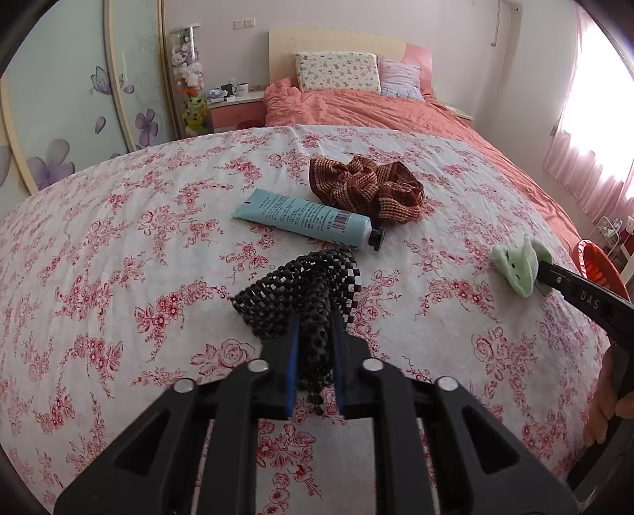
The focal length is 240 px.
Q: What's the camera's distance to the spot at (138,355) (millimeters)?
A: 111 mm
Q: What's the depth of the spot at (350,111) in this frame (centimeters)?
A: 123.4 cm
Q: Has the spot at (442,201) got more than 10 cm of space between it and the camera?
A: yes
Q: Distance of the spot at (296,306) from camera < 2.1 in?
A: no
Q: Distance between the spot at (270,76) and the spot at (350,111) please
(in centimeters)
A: 88.8 cm
